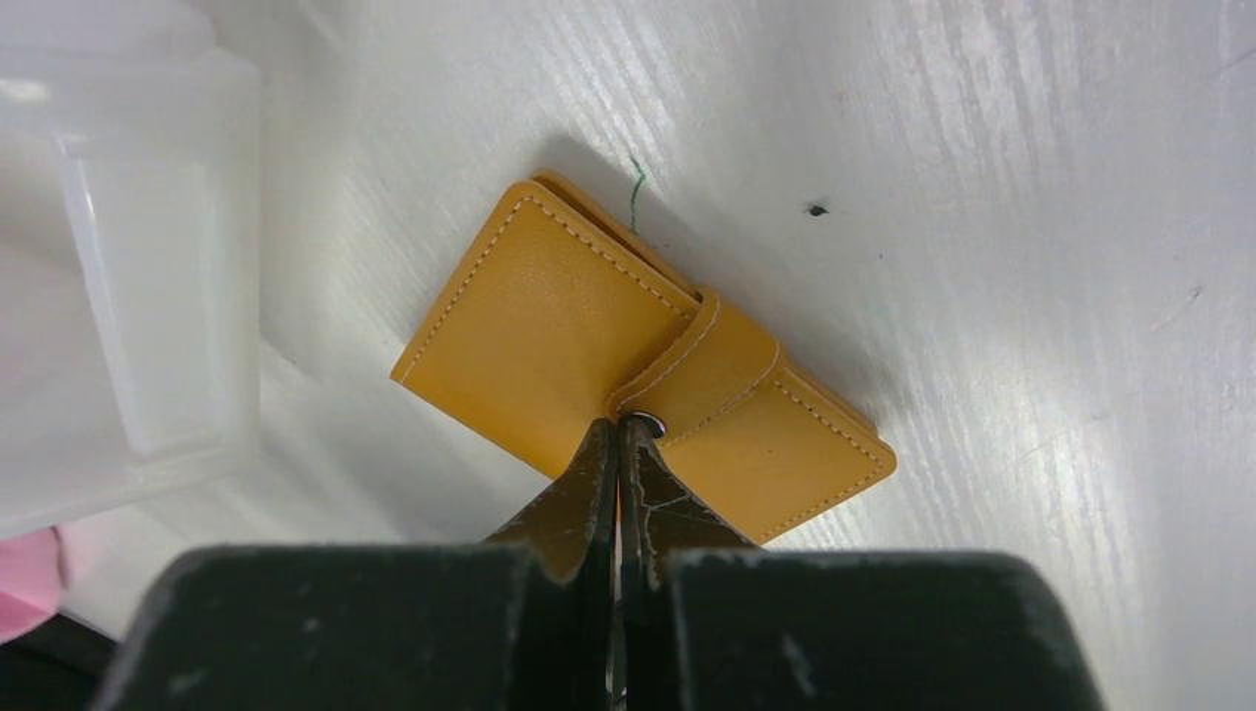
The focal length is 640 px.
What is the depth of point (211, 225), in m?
0.12
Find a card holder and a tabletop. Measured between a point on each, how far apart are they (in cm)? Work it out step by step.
Card holder: at (576, 326), depth ~ 14.0 cm
Tabletop: at (1037, 296), depth ~ 11.8 cm
Offset in the image plane ~ 8.7 cm
Depth offset = 14.0 - 11.8 = 2.2 cm
Total distance = sqrt(offset in the image plane**2 + depth offset**2) = sqrt(8.7**2 + 2.2**2) = 9.0 cm
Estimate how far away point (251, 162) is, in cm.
12.0
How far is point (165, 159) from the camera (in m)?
0.10
